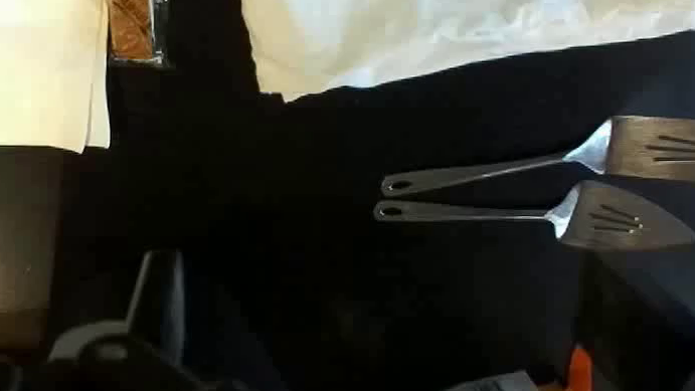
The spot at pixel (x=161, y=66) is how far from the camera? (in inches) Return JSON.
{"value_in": 18.8}
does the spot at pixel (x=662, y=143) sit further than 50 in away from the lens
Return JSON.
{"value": false}
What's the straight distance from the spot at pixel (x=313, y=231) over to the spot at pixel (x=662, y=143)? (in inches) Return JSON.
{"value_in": 11.4}
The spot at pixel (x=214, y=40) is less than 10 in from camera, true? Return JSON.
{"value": false}
